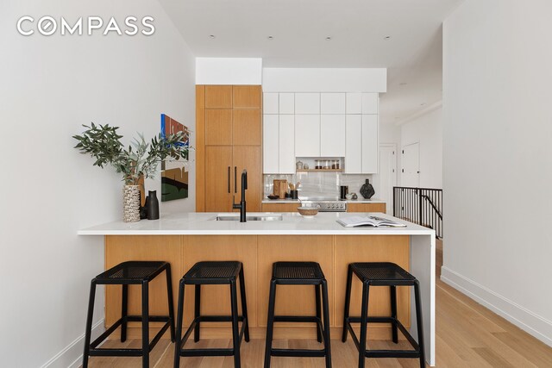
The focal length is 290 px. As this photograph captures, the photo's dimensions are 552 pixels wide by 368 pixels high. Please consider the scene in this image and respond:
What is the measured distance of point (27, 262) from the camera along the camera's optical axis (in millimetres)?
1490

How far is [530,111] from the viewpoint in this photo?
2.28 m

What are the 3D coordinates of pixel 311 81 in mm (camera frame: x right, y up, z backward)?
(596, 1709, -4832)

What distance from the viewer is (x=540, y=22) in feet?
7.21

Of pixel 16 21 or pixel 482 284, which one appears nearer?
pixel 16 21

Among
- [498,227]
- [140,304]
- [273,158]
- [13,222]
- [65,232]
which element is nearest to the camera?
[13,222]

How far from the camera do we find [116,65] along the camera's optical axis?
2307mm

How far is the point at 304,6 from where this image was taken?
10.2ft

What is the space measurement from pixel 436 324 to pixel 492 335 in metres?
0.37

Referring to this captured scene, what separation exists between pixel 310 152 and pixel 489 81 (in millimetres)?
2598

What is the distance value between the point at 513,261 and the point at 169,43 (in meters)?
4.09

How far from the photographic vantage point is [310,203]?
4.59 metres

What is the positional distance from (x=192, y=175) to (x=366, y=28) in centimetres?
301

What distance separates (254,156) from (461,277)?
3.05m

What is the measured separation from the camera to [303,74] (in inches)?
190

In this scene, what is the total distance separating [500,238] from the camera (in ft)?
8.47

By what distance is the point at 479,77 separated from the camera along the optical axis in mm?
2881

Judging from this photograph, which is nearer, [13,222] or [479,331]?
[13,222]

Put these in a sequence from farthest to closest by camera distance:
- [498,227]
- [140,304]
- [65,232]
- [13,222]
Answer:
[498,227], [140,304], [65,232], [13,222]

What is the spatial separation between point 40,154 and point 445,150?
378cm

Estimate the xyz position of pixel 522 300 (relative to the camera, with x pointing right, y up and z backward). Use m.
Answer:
(1.97, -0.93, -2.32)

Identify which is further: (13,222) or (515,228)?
(515,228)

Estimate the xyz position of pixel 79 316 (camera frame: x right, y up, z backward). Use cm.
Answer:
(-128, -86, -189)
